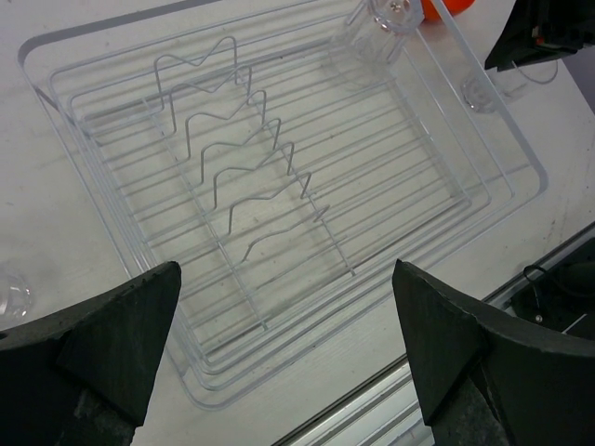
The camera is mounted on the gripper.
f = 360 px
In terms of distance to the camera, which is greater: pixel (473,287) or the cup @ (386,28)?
Pixel (473,287) lies farther out.
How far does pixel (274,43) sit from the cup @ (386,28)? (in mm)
Just about 150 millimeters.
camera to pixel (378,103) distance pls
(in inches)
Looks like 18.9 inches.
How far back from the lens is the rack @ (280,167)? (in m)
Somewhere near 0.421 meters.
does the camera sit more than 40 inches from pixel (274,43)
nope
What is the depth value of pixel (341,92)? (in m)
Somewhere near 0.467 meters.
